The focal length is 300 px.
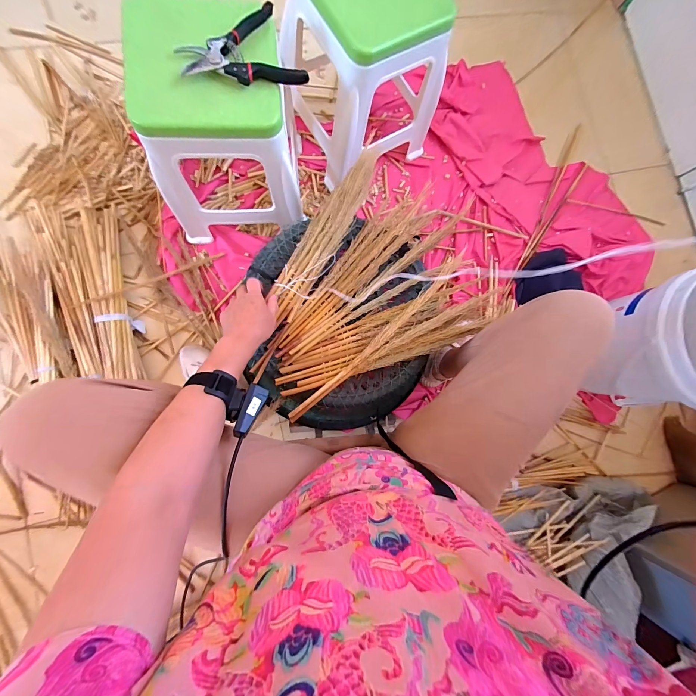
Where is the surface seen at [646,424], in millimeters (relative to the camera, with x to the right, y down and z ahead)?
(842, 217, 835)

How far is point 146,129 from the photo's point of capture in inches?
18.63

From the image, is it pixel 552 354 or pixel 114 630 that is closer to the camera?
pixel 114 630

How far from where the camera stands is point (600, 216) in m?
0.918

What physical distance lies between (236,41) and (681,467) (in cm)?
140.8

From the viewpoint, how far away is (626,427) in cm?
82.5

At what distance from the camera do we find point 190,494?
30.2 centimetres

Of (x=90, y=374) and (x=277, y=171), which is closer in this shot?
(x=277, y=171)

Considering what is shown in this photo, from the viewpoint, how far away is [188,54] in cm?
47.5

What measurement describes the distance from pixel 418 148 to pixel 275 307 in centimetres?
68.4

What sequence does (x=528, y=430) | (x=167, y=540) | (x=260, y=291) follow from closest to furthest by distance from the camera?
(x=167, y=540) < (x=528, y=430) < (x=260, y=291)

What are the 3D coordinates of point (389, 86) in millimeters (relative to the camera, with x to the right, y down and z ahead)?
(121, -762, 859)

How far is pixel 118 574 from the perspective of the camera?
0.211 metres

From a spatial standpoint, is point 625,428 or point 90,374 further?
point 625,428

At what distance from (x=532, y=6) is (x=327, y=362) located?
5.069 feet

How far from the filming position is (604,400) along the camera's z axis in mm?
812

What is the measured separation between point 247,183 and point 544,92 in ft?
3.551

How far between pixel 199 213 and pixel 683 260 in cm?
137.0

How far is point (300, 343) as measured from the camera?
21.13 inches

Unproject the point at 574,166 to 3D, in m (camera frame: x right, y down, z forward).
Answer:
(0.696, -0.560, 0.910)

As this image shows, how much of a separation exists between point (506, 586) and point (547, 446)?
29.87 inches

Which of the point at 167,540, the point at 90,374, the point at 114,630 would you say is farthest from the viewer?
the point at 90,374

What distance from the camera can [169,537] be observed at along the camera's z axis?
0.257 meters
